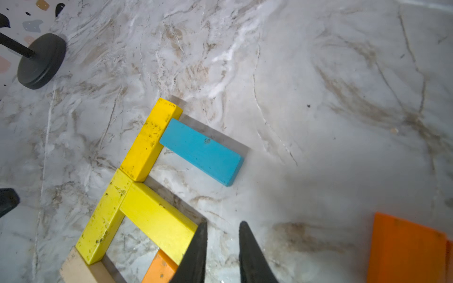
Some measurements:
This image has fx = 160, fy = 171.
1. Move the jaws to point at the orange block at <404, 250>: how far each way?
right 11.0cm and down 1.2cm
2. distance camera the orange block at <404, 250>
9.7cm
